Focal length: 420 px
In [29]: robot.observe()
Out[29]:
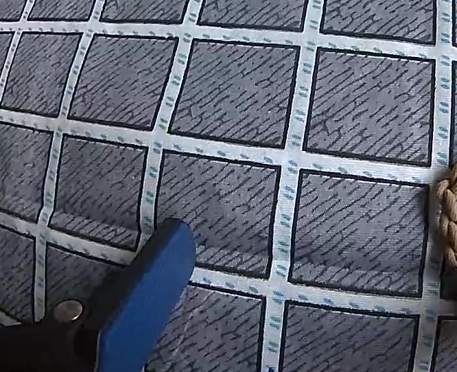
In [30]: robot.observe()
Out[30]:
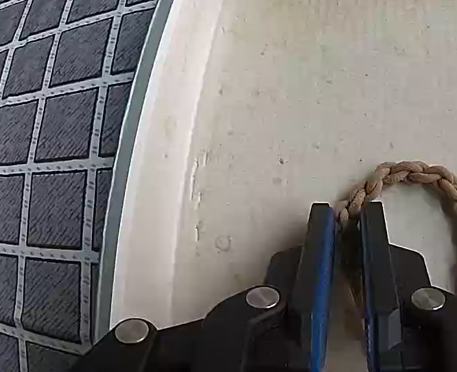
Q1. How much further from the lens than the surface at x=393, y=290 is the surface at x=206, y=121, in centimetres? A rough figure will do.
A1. 8

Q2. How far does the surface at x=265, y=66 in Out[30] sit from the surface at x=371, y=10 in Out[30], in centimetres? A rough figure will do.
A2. 5

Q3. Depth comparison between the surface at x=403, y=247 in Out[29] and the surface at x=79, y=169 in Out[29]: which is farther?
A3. surface at x=79, y=169 in Out[29]

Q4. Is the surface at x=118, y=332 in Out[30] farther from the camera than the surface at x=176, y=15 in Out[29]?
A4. no

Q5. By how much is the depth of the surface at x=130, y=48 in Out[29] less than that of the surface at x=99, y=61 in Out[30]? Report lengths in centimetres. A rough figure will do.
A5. 5

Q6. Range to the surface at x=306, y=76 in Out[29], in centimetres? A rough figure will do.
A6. 12

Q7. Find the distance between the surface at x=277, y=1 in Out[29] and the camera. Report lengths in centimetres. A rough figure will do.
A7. 13

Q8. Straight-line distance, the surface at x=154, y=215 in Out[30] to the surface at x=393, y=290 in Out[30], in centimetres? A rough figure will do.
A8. 9

